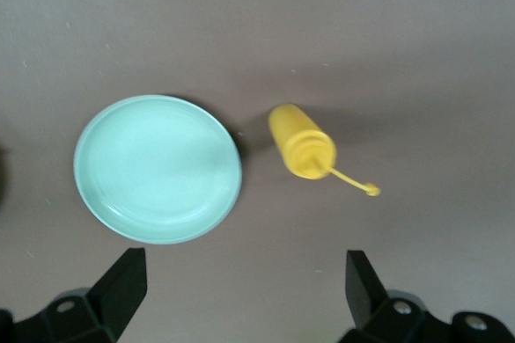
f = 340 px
Find the yellow squeeze bottle. Give the pixel, then the depth in inches.

301,142, 12.3 inches

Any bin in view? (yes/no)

no

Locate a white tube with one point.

The camera can't see the white tube from here.

What is the current distance between the fingertips and the mint green plate?

Close to 12.2 inches.

